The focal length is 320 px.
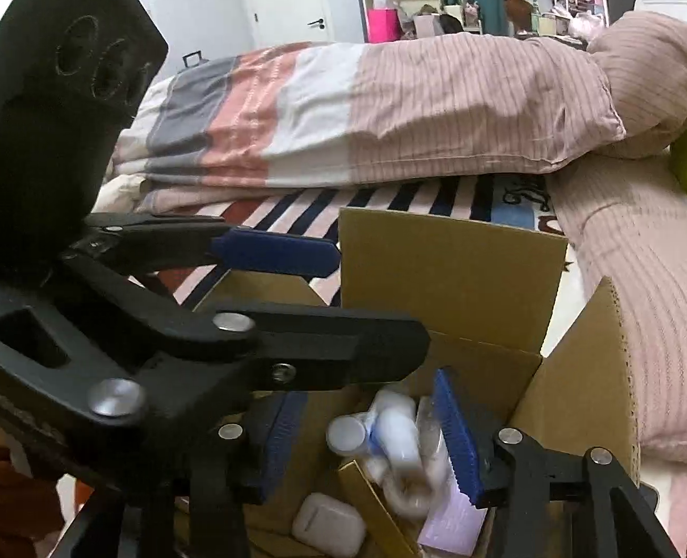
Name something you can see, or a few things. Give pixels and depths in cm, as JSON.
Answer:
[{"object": "gold carton", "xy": [378, 510], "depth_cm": 17.4}, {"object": "white earbud case", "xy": [328, 523], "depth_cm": 17.9}]

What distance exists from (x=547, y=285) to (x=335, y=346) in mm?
132

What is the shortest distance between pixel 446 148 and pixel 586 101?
0.222m

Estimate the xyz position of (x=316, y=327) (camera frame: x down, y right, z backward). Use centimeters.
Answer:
(1.0, -0.6, -7.0)

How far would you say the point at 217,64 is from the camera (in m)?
0.627

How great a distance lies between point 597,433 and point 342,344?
3.73 inches

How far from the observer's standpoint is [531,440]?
2.71 inches

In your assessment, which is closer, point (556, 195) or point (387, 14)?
point (556, 195)

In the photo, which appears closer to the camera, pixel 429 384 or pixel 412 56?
pixel 429 384

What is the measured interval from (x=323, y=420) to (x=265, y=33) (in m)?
3.730

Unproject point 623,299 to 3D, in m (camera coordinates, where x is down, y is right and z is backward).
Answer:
(0.017, 0.264, -0.221)

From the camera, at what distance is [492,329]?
170 millimetres

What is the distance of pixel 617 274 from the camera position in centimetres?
24.6

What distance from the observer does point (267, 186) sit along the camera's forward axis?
1.911 feet

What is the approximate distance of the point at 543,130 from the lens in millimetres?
354

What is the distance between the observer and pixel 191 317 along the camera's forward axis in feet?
0.187

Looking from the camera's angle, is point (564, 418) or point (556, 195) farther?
point (556, 195)

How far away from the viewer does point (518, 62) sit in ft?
1.154
